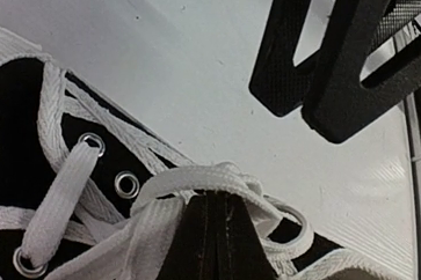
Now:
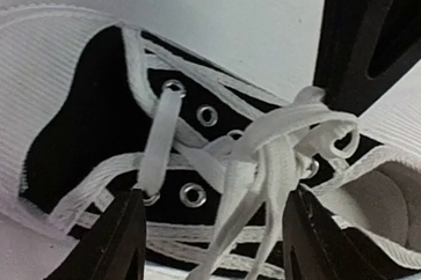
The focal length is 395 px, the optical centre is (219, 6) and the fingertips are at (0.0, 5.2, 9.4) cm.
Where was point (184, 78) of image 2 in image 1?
[107, 134]
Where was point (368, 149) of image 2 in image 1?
[323, 253]
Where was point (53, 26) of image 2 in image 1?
out of view
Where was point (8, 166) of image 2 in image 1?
out of view
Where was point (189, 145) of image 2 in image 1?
[97, 216]
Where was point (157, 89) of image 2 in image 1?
[70, 140]
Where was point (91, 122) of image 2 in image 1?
out of view
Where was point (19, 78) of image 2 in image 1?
out of view
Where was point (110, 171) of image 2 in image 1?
out of view
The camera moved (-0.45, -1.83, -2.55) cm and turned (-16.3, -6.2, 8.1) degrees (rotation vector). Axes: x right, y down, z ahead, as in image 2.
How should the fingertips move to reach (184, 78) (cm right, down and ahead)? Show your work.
Match in image 1: (107, 134)
Lens distortion: too large to triangulate
Depth by eye ≈ 14.9 cm
Right of the camera = (x - centre x) · depth / focal length = (184 - 219) · 14.9 / 395 = -1.3 cm
Down from the camera = (y - centre y) · depth / focal length = (78 - 6) · 14.9 / 395 = 2.7 cm
From the fingertips = (right, down, depth) - fingertips = (-1.3, 2.7, 14.9) - (0.0, 5.2, 9.4) = (-1.3, -2.5, 5.5) cm
Between the fingers? no
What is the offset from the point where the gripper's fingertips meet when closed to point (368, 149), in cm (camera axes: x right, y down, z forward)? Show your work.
Match in image 1: (323, 253)
Lens distortion: too large to triangulate
Depth by eye ≈ 15.1 cm
Right of the camera ≈ 6.2 cm
Down from the camera ≈ 6.0 cm
From the fingertips = (right, down, depth) - fingertips = (6.2, 6.0, 15.1) - (0.0, 5.2, 9.4) = (6.2, 0.8, 5.7) cm
Between the fingers? no
